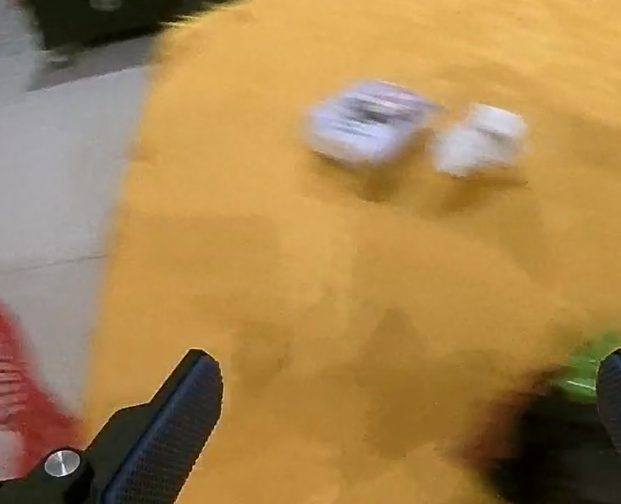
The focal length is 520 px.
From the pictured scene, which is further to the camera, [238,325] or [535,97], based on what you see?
[535,97]

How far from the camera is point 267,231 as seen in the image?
11.19 inches

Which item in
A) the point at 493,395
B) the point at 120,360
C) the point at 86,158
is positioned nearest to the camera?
the point at 493,395

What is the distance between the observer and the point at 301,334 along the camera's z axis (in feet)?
0.786

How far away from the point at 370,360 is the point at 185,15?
4.184 ft

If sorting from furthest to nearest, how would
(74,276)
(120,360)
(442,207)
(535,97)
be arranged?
(74,276) → (535,97) → (442,207) → (120,360)

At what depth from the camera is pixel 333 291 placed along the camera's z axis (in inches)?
9.98

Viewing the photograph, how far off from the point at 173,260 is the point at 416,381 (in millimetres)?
145

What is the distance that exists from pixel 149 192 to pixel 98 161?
0.777 m

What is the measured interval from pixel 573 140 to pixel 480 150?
8.4 centimetres

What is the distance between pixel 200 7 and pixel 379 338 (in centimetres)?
125.5

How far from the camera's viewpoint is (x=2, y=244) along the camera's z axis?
35.22 inches

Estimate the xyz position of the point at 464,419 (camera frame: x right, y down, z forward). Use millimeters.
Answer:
(62, 70, 202)

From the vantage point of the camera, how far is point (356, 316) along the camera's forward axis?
242 mm

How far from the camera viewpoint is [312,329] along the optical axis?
241 millimetres

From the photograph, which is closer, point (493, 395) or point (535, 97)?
point (493, 395)

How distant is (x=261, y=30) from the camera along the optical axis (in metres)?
0.443

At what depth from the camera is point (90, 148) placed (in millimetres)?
1044

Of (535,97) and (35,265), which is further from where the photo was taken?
(35,265)

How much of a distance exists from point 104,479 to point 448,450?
154 mm

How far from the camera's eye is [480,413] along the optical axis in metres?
0.203

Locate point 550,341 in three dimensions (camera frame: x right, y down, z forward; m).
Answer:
(0.107, 0.042, 0.217)

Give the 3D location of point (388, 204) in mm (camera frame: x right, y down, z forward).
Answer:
(43, -26, 285)
